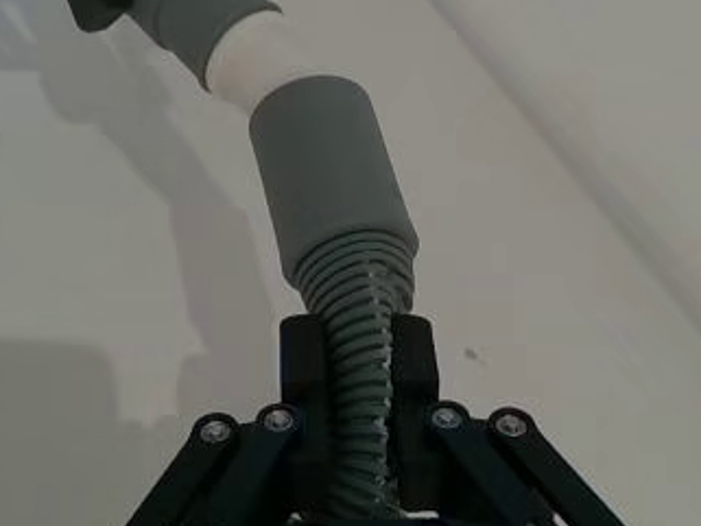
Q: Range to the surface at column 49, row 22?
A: roughly 34.3 centimetres
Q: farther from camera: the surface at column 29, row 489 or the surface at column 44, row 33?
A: the surface at column 44, row 33
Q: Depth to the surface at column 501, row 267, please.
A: roughly 40.3 centimetres
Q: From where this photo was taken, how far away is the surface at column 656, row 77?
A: roughly 53.1 centimetres
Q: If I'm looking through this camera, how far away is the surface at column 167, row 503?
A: roughly 13.3 centimetres
